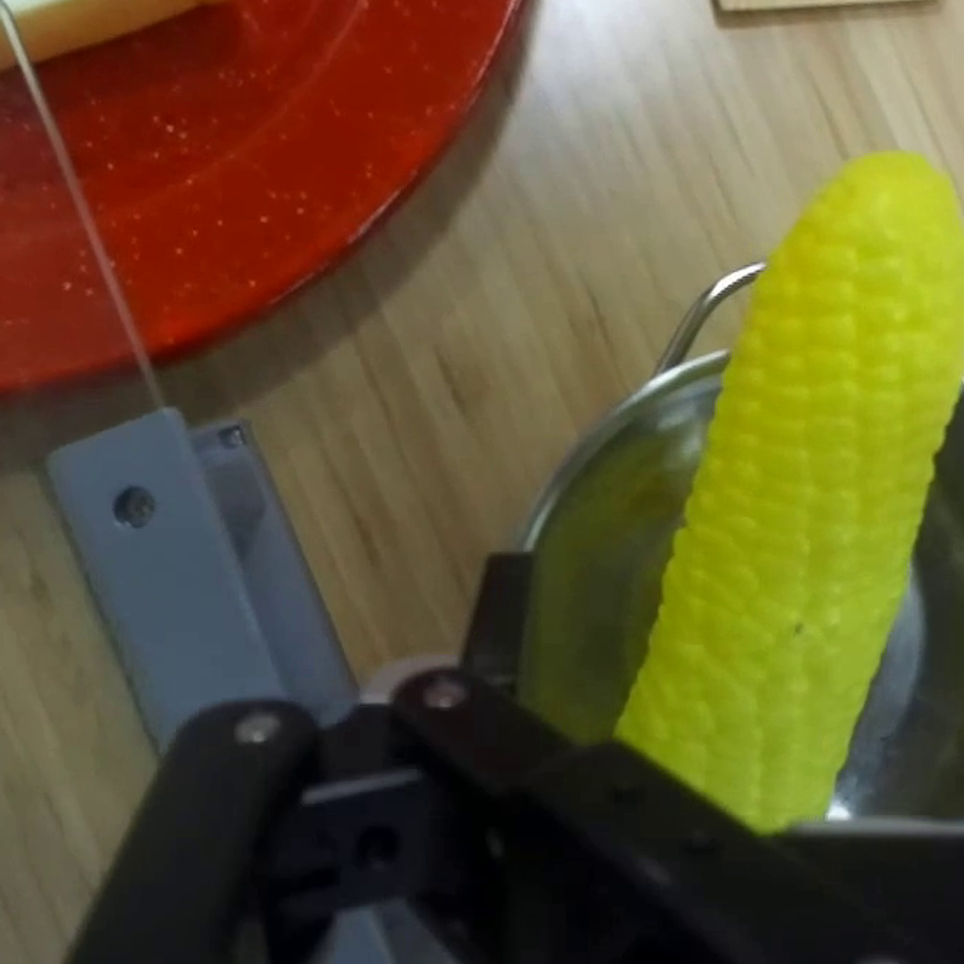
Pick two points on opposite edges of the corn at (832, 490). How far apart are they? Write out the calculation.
True size ≈ 3.6 cm
Edges: (705, 452), (920, 517)
Size in pixels = √((920 - 705)² + (517 - 452)²) = 225 px
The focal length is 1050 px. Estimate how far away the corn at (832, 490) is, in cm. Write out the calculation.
Depth = focal length · true size / size in pixels = 1050 · 3.6 / 225 = 16.8 cm
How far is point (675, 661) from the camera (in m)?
0.180
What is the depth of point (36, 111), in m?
0.227
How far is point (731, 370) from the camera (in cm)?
16.8
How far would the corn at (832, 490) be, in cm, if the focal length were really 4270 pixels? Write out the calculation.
Depth = focal length · true size / size in pixels = 4270 · 3.6 / 225 = 68.3 cm
